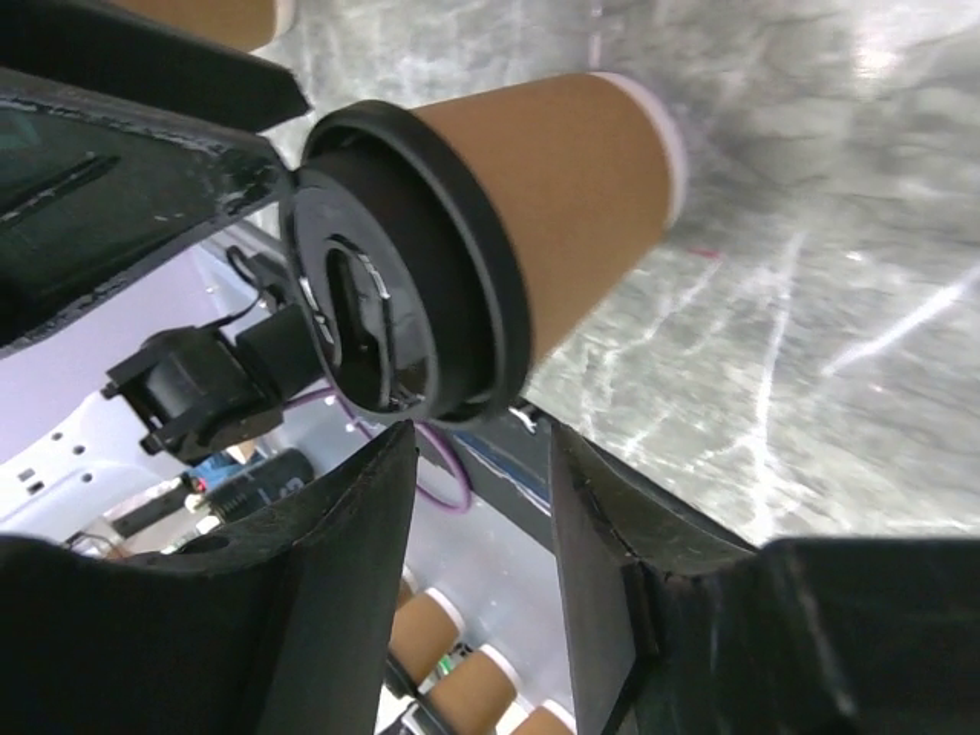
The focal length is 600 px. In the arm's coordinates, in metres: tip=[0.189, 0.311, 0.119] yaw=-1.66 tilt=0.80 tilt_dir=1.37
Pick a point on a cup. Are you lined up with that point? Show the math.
Cup: pixel (236, 23)
Where the gripper would land if lowered vertically: (715, 262)
Gap right in the image ≈ -0.232 m
Gap up in the image ≈ 0.035 m
Image right, in the arm's axes = (cos(yaw), sin(yaw)) = (cos(-1.66), sin(-1.66)) = (-0.089, -0.996)
Image up, in the arm's axes = (-sin(yaw), cos(yaw)) = (0.996, -0.089)
Move = gap right × image right + gap up × image up = -0.232 × (-0.089, -0.996) + 0.035 × (0.996, -0.089) = (0.056, 0.228) m
Goal = tip + move = (0.189, 0.311) + (0.056, 0.228) = (0.245, 0.539) m
Length of the move = √(0.056² + 0.228²) = 0.235 m
Lined up (within 0.02 m)? 0.235 ≥ 0.02, so no
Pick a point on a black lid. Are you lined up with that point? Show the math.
Black lid: pixel (403, 261)
Where the gripper would land if lowered vertically: (715, 262)
Gap right in the image ≈ -0.020 m
Gap up in the image ≈ 0.043 m
Image right, in the arm's axes = (cos(yaw), sin(yaw)) = (cos(-1.66), sin(-1.66)) = (-0.089, -0.996)
Image up, in the arm's axes = (-sin(yaw), cos(yaw)) = (0.996, -0.089)
Move = gap right × image right + gap up × image up = -0.020 × (-0.089, -0.996) + 0.043 × (0.996, -0.089) = (0.045, 0.016) m
Goal = tip + move = (0.189, 0.311) + (0.045, 0.016) = (0.234, 0.327) m
Length of the move = √(0.045² + 0.016²) = 0.048 m
Lined up (within 0.02 m)? 0.048 ≥ 0.02, so no
